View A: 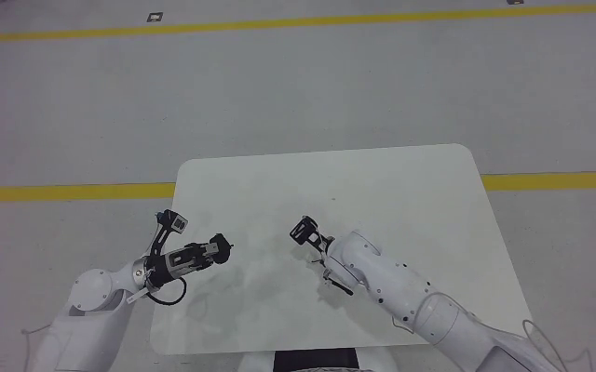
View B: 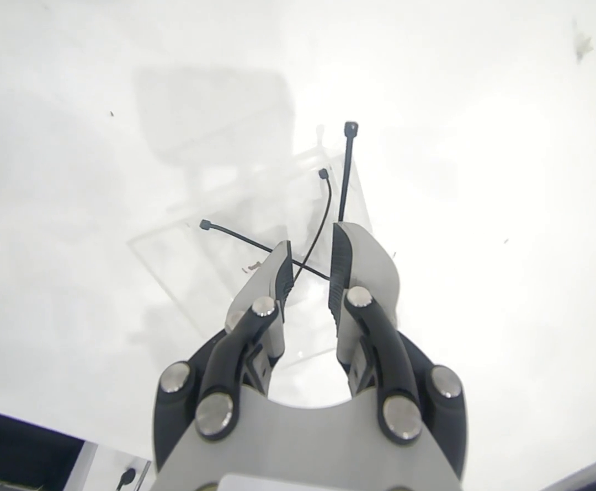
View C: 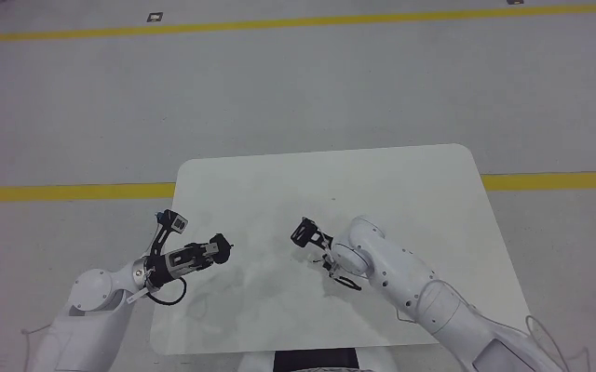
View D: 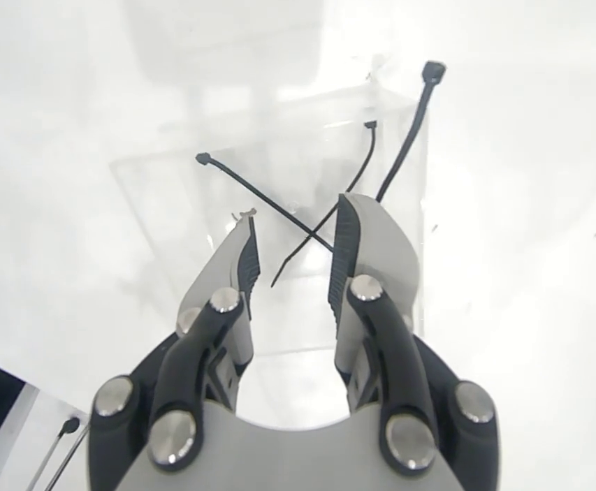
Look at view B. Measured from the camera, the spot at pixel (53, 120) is 0.114 m away.
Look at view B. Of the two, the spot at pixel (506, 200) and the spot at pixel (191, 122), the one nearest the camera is the spot at pixel (191, 122).
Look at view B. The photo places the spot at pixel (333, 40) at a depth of 0.108 m.
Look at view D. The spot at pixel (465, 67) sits 0.111 m from the camera.
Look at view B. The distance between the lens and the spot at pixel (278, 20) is 0.104 m.
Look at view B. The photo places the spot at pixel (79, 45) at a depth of 0.104 m.
